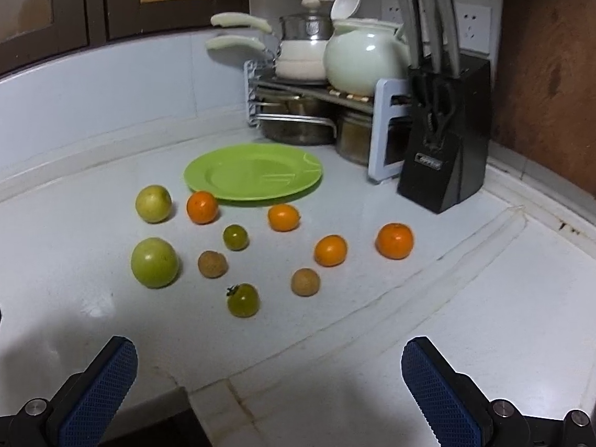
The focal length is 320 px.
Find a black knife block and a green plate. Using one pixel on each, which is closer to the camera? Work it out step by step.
Black knife block: at (446, 134), depth ~ 37.0 cm
Green plate: at (253, 171), depth ~ 53.1 cm
Depths: 37.0 < 53.1
Closer: black knife block
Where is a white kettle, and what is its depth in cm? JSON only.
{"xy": [364, 55], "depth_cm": 41.0}
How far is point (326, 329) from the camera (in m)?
0.27
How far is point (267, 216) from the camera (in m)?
0.39
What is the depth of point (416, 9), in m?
0.29
